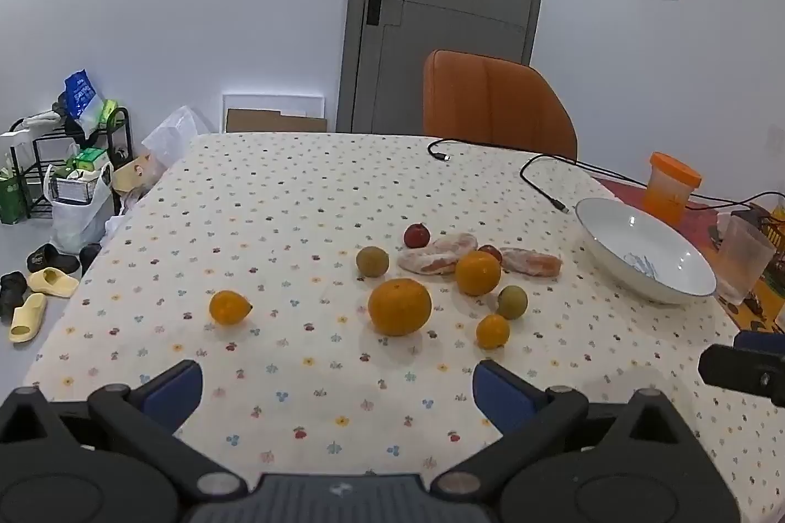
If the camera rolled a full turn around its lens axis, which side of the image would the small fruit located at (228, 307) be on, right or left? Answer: Left
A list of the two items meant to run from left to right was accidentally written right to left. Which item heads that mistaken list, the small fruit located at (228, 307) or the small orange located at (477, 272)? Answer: The small orange
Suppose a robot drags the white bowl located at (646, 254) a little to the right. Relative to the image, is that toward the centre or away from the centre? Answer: Away from the centre
